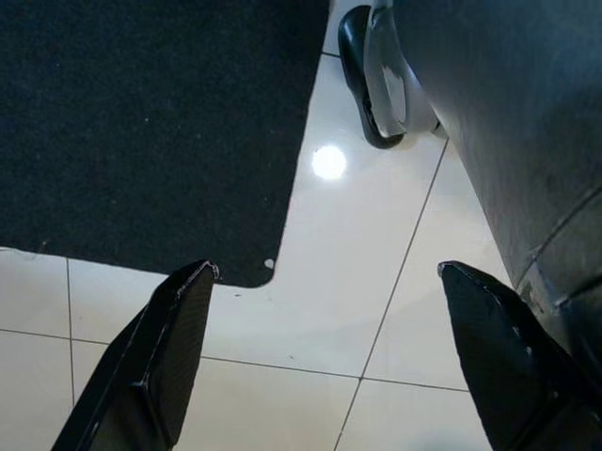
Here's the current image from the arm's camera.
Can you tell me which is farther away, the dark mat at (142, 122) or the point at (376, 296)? the point at (376, 296)
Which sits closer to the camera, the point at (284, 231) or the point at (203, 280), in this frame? the point at (203, 280)
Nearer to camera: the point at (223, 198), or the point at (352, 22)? the point at (352, 22)
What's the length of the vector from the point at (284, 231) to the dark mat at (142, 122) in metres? roughly 0.275 m
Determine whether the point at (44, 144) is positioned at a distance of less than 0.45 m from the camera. nope
